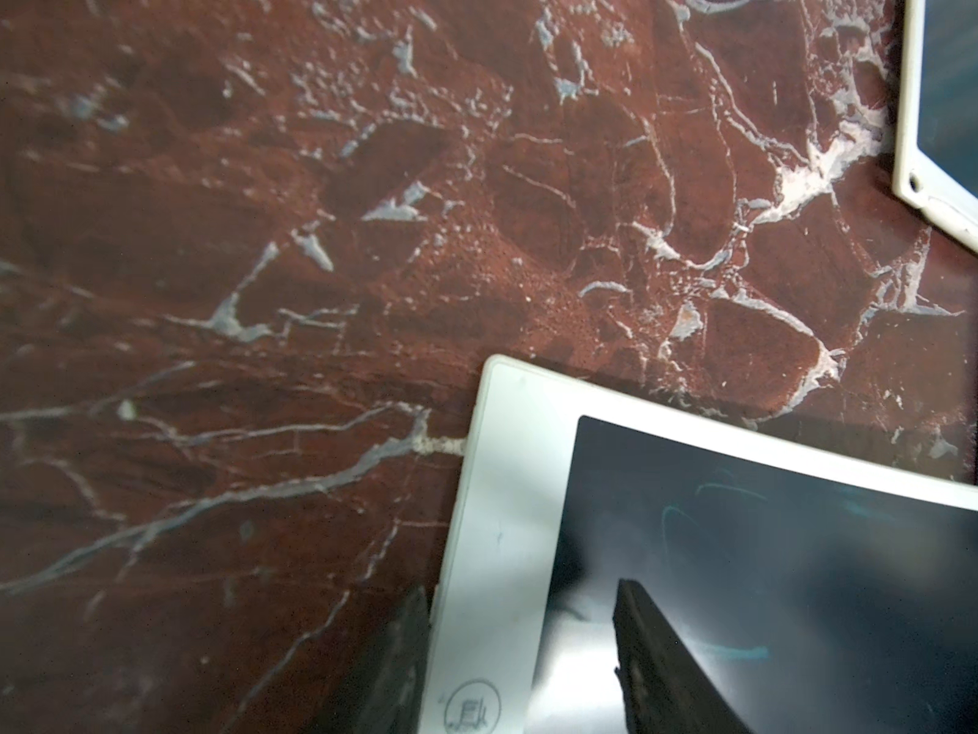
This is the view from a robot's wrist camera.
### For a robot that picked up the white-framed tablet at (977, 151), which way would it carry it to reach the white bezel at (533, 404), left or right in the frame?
Left.

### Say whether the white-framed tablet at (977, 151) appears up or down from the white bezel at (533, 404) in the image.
Up.

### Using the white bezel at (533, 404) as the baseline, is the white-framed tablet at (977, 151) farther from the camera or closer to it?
Farther.

